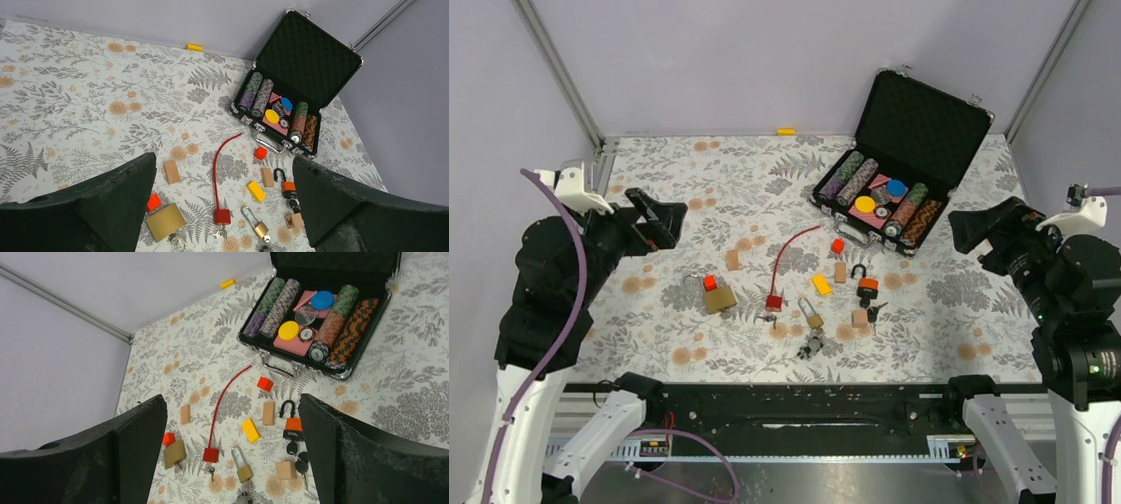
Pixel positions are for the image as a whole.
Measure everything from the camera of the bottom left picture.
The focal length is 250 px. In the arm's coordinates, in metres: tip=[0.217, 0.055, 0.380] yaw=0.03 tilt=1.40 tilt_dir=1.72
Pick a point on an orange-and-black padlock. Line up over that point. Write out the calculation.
Orange-and-black padlock: pixel (293, 425)
Spot straight below the gripper: (360, 463)
Error right in the image ≈ -0.104 m
Error up in the image ≈ 0.076 m
Image right, in the arm's axes = (cos(yaw), sin(yaw)) = (cos(0.03), sin(0.03)) = (1.000, 0.030)
Image up, in the arm's axes = (-sin(yaw), cos(yaw)) = (-0.030, 1.000)
Move = error right · image right + error up · image up = -0.104 · (1.000, 0.030) + 0.076 · (-0.030, 1.000) = (-0.106, 0.073) m
Goal = tip + move = (0.217, 0.055) + (-0.106, 0.073) = (0.111, 0.128) m
Distance to move = √((-0.106)² + 0.073²) = 0.129 m
Lined up before moving (within 0.02 m)? 0.129 ≥ 0.02, so no
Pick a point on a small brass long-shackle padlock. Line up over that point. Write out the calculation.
Small brass long-shackle padlock: pixel (244, 472)
Spot straight below the gripper: (360, 463)
Error right in the image ≈ -0.224 m
Error up in the image ≈ -0.003 m
Image right, in the arm's axes = (cos(yaw), sin(yaw)) = (cos(0.03), sin(0.03)) = (1.000, 0.030)
Image up, in the arm's axes = (-sin(yaw), cos(yaw)) = (-0.030, 1.000)
Move = error right · image right + error up · image up = -0.224 · (1.000, 0.030) + (-0.003) · (-0.030, 1.000) = (-0.224, -0.010) m
Goal = tip + move = (0.217, 0.055) + (-0.224, -0.010) = (-0.007, 0.045) m
Distance to move = √((-0.224)² + (-0.010)²) = 0.224 m
Lined up before moving (within 0.02 m)? 0.224 ≥ 0.02, so no
